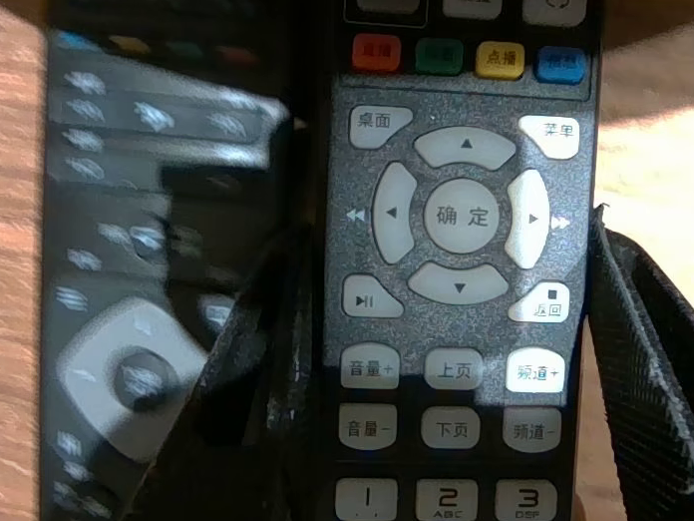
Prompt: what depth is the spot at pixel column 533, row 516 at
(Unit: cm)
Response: 9.1 centimeters

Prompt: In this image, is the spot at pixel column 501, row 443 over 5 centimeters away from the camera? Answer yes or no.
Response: yes

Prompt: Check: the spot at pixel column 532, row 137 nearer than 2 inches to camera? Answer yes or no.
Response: no

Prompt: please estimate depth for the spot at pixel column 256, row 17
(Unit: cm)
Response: 11.5 centimeters

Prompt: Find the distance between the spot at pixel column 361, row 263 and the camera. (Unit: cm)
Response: 8.8 centimeters

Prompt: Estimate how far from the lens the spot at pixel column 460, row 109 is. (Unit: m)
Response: 0.087 meters

